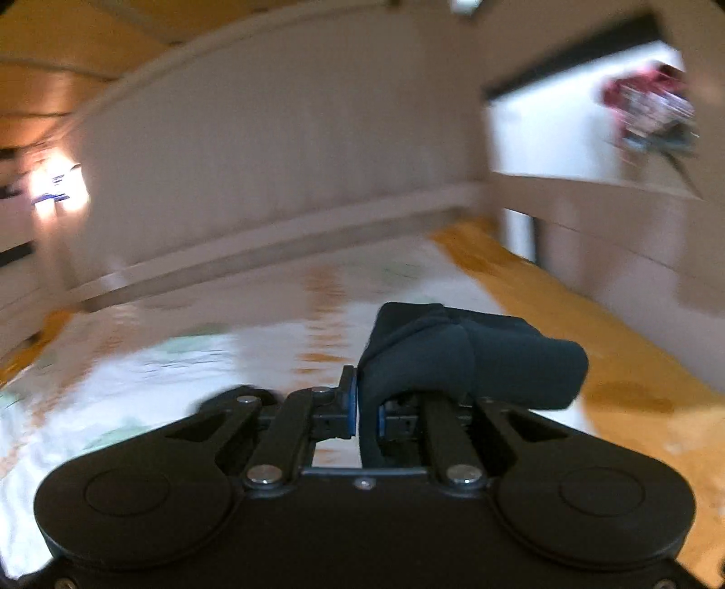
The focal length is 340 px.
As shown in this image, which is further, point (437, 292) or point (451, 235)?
point (451, 235)

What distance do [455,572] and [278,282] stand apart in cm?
108.5

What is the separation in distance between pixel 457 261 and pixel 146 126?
1.240 metres

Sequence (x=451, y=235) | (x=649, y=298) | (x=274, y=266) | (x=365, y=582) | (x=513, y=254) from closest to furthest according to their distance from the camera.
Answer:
(x=365, y=582) < (x=649, y=298) < (x=513, y=254) < (x=451, y=235) < (x=274, y=266)

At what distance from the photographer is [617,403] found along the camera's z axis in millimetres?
319

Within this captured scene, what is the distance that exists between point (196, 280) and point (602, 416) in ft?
4.211

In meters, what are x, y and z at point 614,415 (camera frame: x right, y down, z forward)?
(0.296, 0.142, 0.306)

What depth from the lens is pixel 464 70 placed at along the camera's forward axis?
875 mm

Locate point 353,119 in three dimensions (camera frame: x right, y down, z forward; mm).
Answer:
(-46, -589, 1007)

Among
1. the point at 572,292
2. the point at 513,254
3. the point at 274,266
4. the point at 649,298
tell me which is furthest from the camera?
the point at 274,266

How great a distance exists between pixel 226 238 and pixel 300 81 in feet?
1.999

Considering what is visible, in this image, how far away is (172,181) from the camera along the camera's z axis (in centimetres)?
105.8

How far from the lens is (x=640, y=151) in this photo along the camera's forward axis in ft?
2.280

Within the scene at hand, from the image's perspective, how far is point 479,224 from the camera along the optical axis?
1002 millimetres

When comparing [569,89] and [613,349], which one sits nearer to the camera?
[613,349]

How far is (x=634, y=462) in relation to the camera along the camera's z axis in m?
0.047

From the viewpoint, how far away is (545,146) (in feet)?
3.336

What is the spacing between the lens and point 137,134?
3.214ft

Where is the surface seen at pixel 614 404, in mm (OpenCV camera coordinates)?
(305, 133, 319)

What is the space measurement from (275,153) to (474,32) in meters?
0.755

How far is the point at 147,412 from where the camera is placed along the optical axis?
579 millimetres

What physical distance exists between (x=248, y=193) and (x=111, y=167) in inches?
26.10
